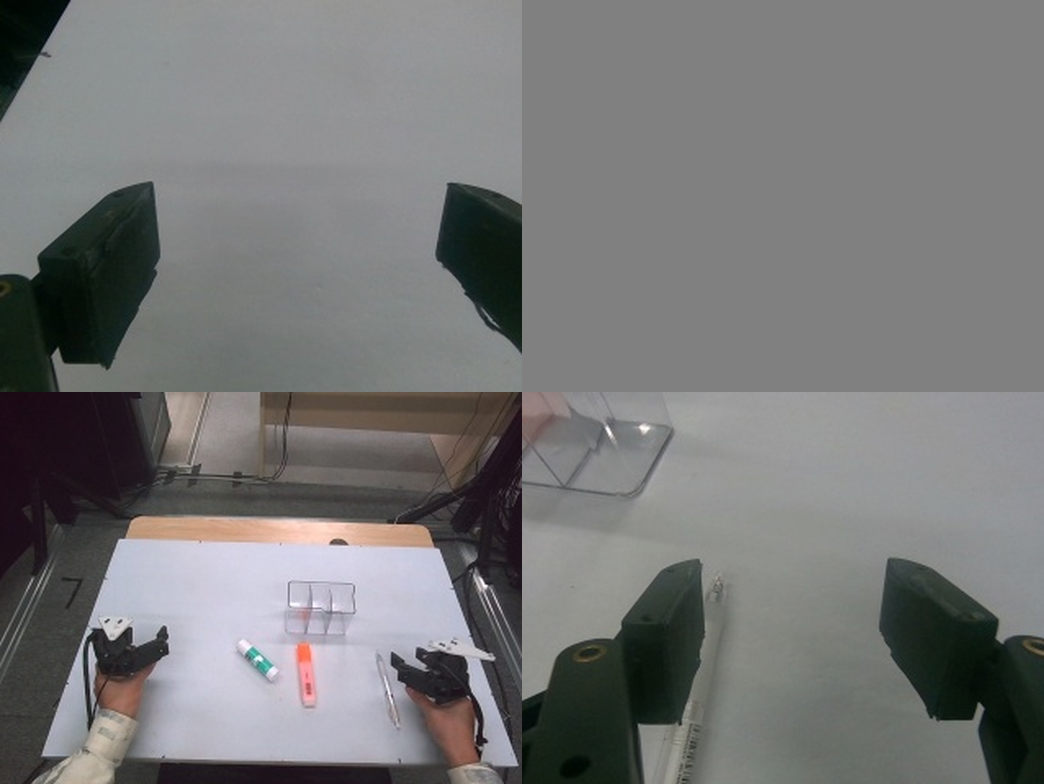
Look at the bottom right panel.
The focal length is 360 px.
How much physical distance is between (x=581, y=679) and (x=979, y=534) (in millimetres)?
168

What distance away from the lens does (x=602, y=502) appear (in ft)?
0.603

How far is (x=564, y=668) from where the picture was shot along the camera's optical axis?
6.4 centimetres

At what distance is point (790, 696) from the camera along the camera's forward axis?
0.132 meters

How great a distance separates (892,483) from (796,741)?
131 millimetres

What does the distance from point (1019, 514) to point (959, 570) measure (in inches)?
1.85

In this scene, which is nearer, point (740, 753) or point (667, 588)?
point (667, 588)

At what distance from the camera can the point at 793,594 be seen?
15.3 centimetres

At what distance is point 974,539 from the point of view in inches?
6.45

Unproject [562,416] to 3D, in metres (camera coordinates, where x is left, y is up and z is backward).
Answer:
(0.093, 0.072, -0.144)

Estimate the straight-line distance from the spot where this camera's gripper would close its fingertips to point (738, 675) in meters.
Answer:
0.042

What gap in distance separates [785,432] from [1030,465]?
0.129 meters

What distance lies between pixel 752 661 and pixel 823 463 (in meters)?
0.114

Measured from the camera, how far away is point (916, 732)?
0.408 ft

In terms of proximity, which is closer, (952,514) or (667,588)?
(667,588)

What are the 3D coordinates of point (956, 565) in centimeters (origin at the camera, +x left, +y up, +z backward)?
(-7.5, 1.0, -15.7)

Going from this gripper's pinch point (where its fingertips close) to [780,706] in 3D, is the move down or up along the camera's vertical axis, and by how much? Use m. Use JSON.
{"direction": "down", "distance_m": 0.037}

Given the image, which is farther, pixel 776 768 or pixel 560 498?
pixel 560 498

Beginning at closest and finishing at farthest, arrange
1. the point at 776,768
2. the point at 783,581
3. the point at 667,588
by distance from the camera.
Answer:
the point at 667,588
the point at 776,768
the point at 783,581

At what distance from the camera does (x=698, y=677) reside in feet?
0.442

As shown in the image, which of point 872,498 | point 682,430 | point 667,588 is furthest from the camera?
point 682,430

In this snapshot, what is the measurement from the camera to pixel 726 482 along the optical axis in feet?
0.613

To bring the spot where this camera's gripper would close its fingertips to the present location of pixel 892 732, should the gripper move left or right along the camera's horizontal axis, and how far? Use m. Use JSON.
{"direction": "right", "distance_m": 0.034}

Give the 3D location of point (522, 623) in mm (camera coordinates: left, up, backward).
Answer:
(114, -15, -150)

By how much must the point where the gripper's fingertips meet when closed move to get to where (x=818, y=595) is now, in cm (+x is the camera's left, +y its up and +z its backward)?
(-1.1, 0.3, -3.9)

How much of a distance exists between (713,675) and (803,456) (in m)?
0.126

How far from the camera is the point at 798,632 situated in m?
0.144
